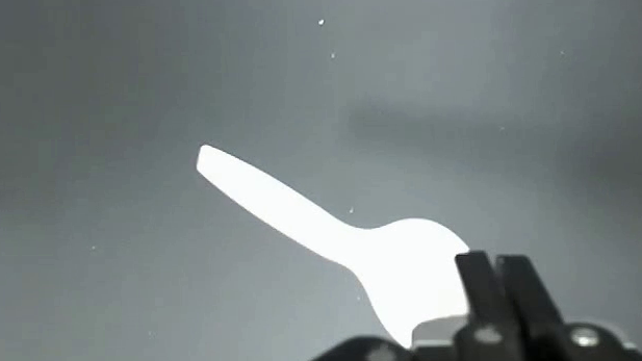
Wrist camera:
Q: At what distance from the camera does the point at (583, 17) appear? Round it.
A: 30 centimetres
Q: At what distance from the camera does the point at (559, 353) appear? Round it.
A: 12 centimetres
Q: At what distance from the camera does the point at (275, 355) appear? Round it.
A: 39 centimetres
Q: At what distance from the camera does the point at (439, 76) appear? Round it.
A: 32 centimetres
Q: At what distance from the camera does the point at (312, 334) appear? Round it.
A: 38 centimetres
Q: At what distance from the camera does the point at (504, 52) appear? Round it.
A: 31 centimetres
